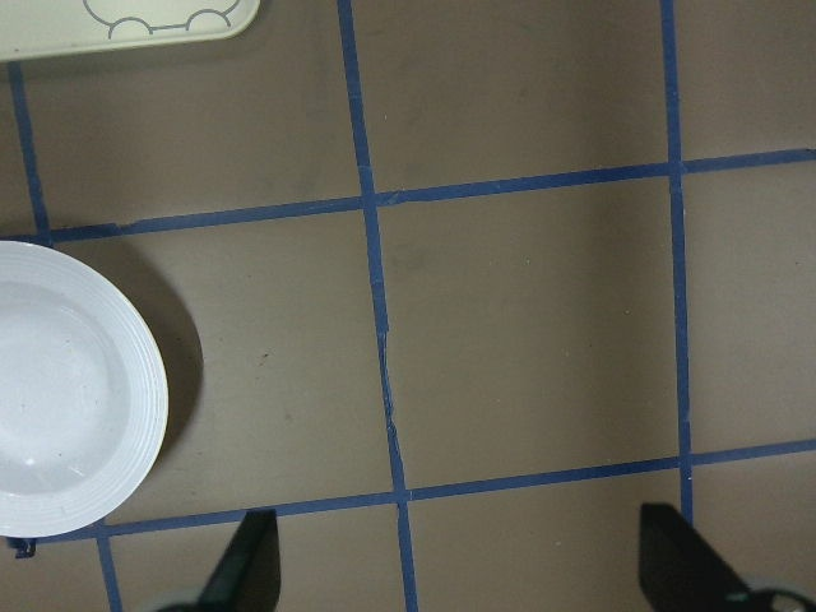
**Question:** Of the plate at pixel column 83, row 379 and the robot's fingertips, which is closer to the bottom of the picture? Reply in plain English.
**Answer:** The robot's fingertips are nearer the bottom of the picture than the plate at pixel column 83, row 379.

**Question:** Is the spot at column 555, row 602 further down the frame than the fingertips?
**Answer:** Yes.

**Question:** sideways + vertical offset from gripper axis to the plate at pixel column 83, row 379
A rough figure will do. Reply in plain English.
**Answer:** Shift 266 mm to the left and 32 mm down.

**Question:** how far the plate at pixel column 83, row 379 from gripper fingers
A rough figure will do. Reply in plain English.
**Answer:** 398 mm.

